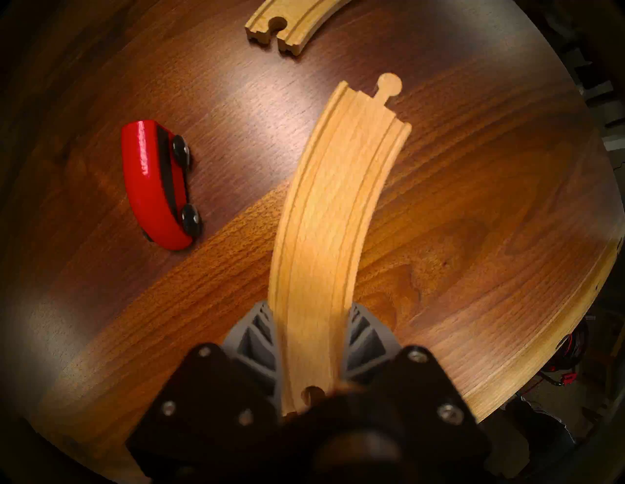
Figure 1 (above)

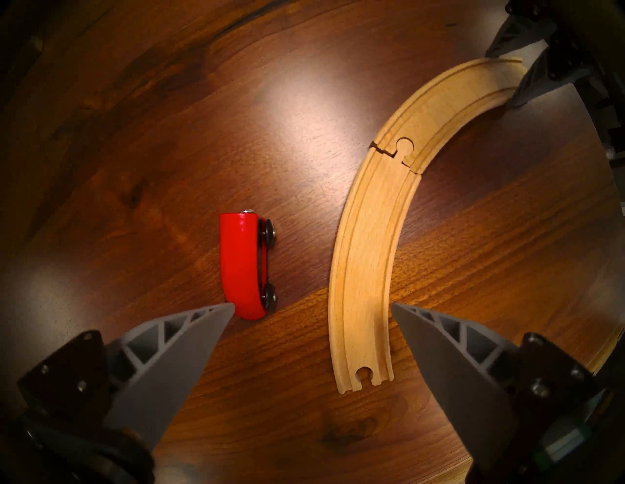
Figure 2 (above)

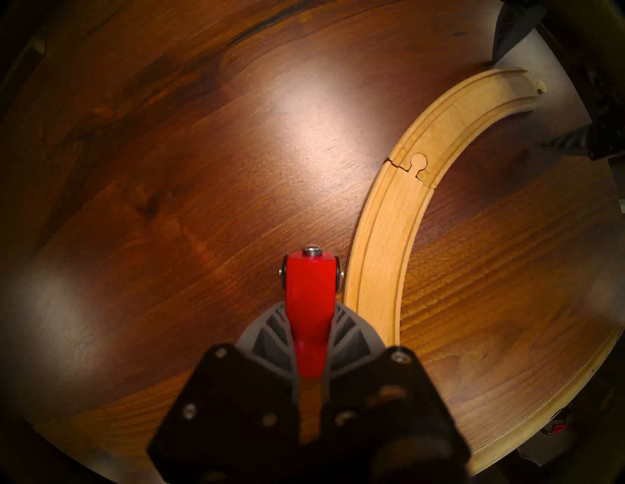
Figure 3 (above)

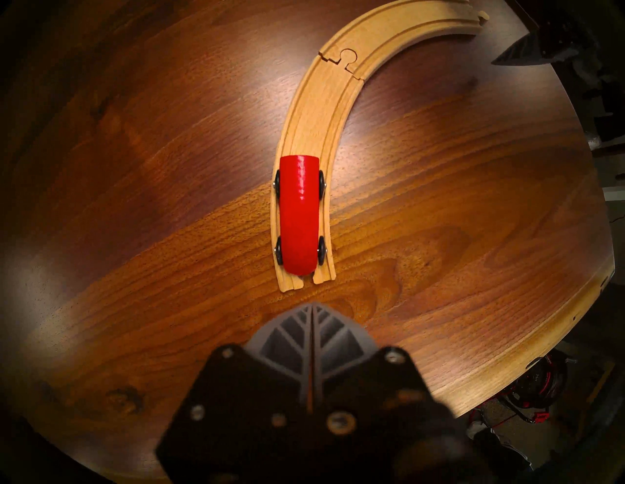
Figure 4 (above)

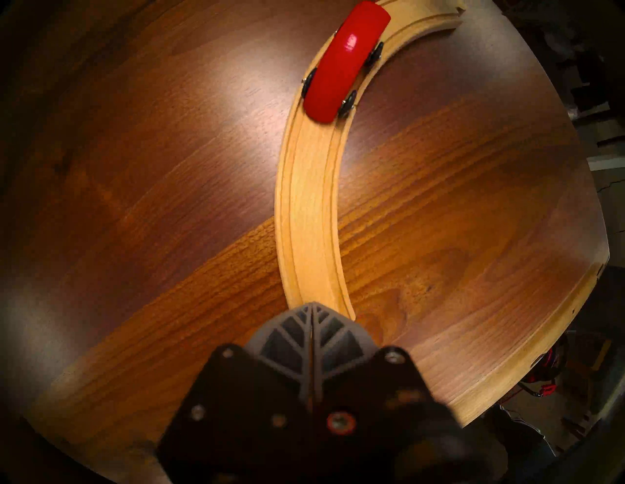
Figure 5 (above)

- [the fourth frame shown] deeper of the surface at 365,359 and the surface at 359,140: the surface at 359,140
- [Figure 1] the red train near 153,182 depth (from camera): 113 mm
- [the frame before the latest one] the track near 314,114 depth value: 157 mm
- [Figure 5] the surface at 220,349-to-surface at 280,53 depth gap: 74 mm
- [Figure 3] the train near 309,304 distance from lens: 112 mm
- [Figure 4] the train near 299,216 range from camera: 139 mm
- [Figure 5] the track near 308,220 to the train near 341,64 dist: 91 mm
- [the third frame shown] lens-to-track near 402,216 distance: 161 mm
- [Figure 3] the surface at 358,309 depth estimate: 162 mm
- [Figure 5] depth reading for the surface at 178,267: 155 mm
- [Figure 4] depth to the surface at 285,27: 162 mm
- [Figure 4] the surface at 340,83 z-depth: 156 mm
